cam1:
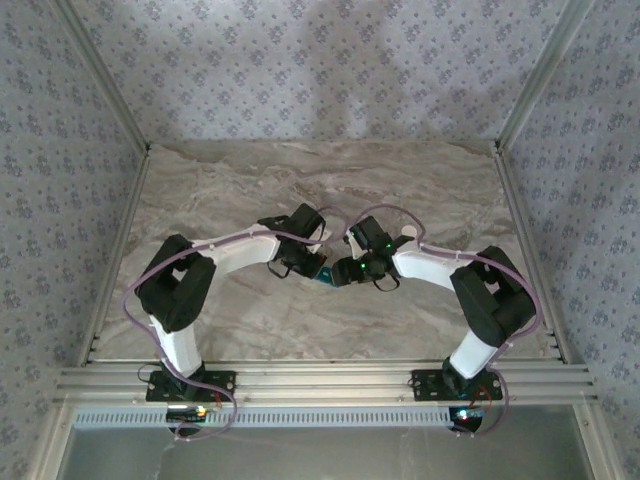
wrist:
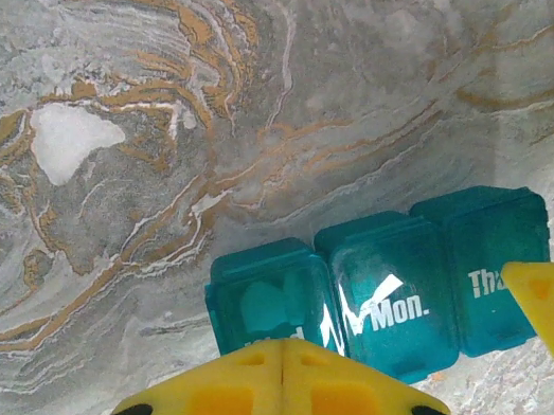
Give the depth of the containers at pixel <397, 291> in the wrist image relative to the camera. 99 mm or so.
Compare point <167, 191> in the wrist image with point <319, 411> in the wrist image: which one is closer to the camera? That would be point <319, 411> in the wrist image.
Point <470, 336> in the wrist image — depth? Roughly 105 mm.
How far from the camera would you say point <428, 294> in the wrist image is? 100 mm from the camera.
